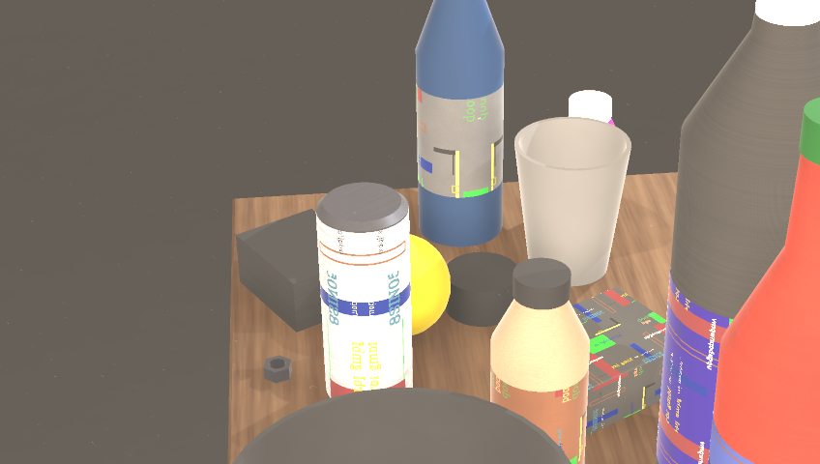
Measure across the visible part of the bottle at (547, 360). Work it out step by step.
True size ~ 5.1 cm
Endpoints: (491, 358), (588, 362)
Size in pixels = sqrt((588 - 491)**2 + (362 - 358)**2) = 97 px
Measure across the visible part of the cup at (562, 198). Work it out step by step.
True size ~ 6.6 cm
Endpoints: (520, 190), (618, 209)
Size in pixels = sqrt((618 - 520)**2 + (209 - 190)**2) = 100 px
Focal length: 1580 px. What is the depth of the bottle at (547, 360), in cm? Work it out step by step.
Depth = focal length * true size / size in pixels = 1580 * 5.1 / 97 = 83.1 cm
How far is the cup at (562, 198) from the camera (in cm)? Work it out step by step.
Depth = focal length * true size / size in pixels = 1580 * 6.6 / 100 = 104.3 cm
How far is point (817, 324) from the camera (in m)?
0.636
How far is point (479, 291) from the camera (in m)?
1.011
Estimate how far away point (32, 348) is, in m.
2.467
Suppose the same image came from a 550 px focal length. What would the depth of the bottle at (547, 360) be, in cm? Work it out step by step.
Depth = focal length * true size / size in pixels = 550 * 5.1 / 97 = 28.9 cm
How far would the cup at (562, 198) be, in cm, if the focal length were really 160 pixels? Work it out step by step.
Depth = focal length * true size / size in pixels = 160 * 6.6 / 100 = 10.6 cm
